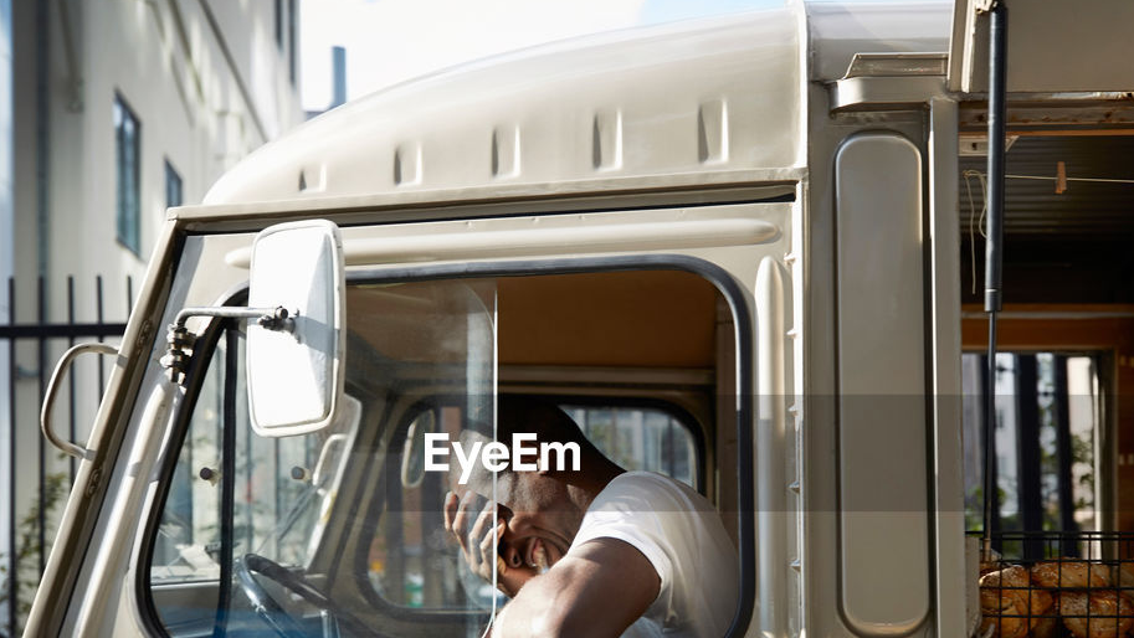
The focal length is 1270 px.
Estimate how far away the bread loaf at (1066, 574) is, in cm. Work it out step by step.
Endpoints: (1031, 574), (1110, 573)
Actual span ≈ 15.7 cm
Apparent span = sqrt((1110 - 1031)^2 + (574 - 573)^2) = 79 px
Depth = focal length * actual span / apparent span = 1270 * 15.7 / 79 = 252.4 cm
